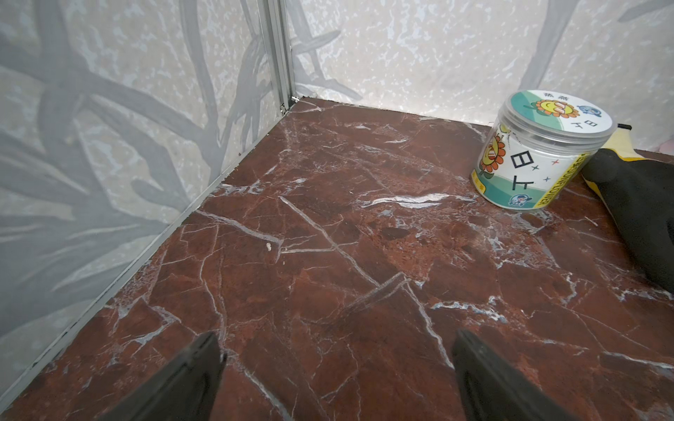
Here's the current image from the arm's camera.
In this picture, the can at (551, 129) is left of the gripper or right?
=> right
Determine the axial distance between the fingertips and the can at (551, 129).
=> 13.6 cm
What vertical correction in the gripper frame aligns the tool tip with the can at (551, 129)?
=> up: 5.6 cm
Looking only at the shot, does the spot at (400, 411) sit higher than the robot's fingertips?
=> no
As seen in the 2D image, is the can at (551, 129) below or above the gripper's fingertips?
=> above
